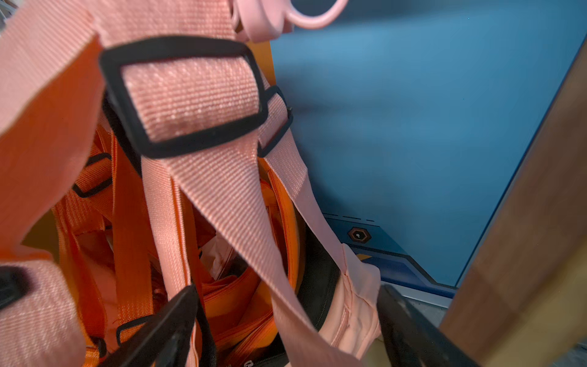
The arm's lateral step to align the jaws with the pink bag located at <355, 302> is 7 cm right.
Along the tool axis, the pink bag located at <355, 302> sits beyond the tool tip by 9 cm.
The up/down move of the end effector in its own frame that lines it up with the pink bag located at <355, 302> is 13 cm down.
